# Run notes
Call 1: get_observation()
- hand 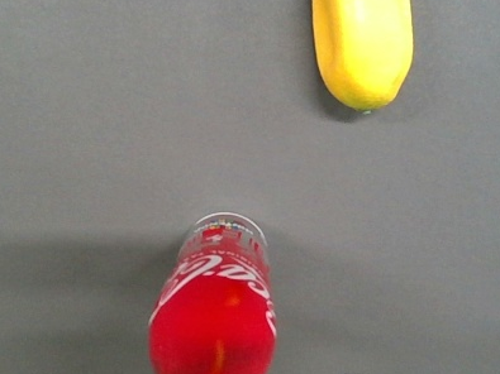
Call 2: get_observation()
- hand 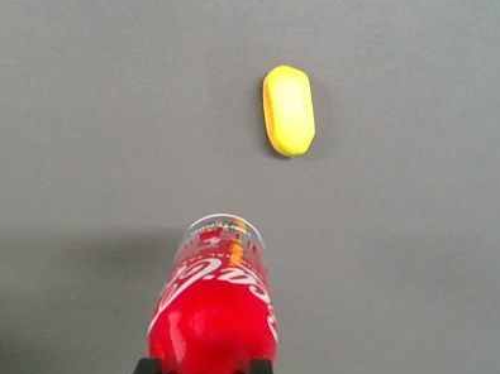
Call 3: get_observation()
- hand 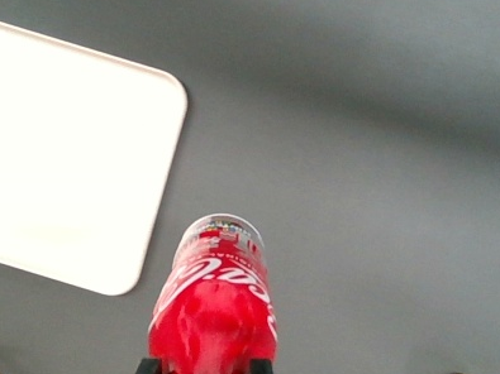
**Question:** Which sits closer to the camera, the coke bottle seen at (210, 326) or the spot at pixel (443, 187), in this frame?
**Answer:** The coke bottle seen at (210, 326).

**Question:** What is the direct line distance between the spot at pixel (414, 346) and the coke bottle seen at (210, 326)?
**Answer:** Approx. 50.6 centimetres.

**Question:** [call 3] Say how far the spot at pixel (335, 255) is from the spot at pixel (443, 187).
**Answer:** Approx. 14.8 centimetres.

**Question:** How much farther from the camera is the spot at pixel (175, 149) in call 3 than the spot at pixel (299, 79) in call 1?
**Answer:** 27.9 centimetres.

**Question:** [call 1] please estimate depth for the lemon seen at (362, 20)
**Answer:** Approx. 23.7 centimetres.

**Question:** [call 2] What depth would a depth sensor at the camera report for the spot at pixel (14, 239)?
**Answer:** Approx. 50.6 centimetres.

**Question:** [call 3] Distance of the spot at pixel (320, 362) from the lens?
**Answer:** Approx. 59.0 centimetres.

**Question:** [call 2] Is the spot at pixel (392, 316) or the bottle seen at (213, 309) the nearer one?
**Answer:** The bottle seen at (213, 309).

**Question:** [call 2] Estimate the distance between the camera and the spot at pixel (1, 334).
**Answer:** Approx. 52.8 centimetres.

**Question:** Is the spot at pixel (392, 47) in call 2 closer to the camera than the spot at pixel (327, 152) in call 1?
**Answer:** Nope.

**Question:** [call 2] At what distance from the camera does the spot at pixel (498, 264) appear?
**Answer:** Approx. 53.6 centimetres.

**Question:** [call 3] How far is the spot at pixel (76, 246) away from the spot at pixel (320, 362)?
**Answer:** Approx. 32.7 centimetres.

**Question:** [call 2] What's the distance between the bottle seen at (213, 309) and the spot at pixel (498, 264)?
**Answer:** Approx. 46.7 centimetres.

